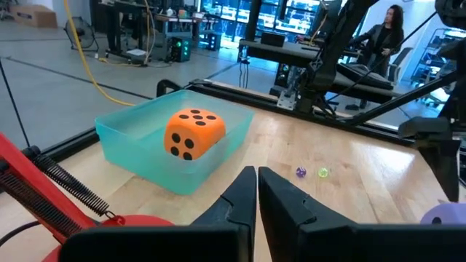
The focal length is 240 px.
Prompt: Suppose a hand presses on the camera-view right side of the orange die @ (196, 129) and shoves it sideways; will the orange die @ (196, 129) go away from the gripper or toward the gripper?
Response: Away from the gripper.

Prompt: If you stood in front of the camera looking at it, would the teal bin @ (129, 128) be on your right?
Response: Yes.

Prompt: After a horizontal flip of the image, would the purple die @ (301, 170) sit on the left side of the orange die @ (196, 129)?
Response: Yes.

